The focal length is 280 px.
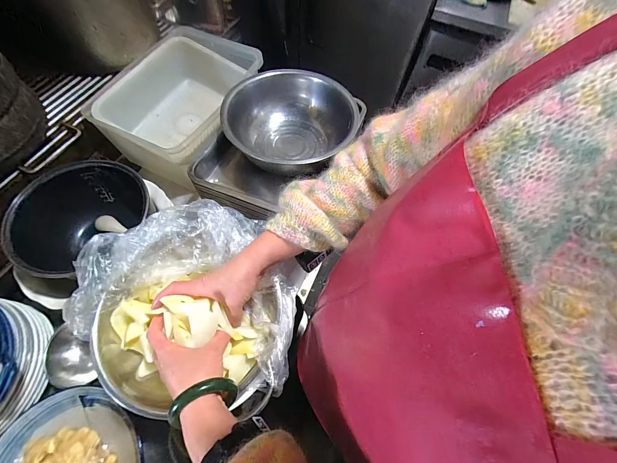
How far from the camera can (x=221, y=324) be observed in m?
0.389

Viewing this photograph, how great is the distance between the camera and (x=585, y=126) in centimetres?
15.2

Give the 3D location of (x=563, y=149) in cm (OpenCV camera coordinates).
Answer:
(14.4, -4.6, 15.6)

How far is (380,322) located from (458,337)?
67 mm

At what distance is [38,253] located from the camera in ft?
1.863

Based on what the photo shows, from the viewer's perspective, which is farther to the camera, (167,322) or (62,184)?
(62,184)

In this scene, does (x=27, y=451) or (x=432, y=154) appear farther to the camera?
(x=27, y=451)

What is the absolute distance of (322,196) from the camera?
0.367m

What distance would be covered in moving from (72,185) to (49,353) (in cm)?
32.7

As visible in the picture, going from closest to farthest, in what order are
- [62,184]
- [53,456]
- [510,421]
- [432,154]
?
[510,421]
[432,154]
[53,456]
[62,184]

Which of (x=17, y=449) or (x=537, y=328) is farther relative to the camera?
(x=17, y=449)

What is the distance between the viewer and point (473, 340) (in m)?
0.156

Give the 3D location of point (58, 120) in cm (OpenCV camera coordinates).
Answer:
(-56.8, -25.3, 62.6)

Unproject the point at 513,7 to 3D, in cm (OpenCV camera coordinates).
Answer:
(86.1, -94.5, 116.6)

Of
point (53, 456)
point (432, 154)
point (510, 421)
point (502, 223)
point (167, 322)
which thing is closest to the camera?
point (510, 421)

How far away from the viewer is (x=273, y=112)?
679 millimetres

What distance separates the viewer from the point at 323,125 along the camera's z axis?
67.9 centimetres

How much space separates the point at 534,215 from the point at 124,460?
2.108 feet

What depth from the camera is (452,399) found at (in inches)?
6.03

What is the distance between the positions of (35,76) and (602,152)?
101.0cm

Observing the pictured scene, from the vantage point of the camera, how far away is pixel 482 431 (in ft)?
0.451

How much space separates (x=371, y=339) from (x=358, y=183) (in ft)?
0.646

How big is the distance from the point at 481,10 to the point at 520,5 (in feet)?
0.502
